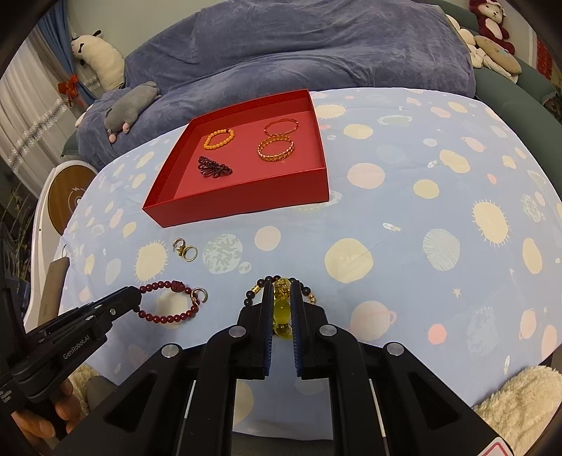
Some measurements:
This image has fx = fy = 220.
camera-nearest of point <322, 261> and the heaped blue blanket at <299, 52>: point <322, 261>
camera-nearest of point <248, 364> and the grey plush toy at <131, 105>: point <248, 364>
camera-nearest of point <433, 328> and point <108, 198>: point <433, 328>
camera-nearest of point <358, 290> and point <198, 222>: point <358, 290>
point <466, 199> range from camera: 194 mm
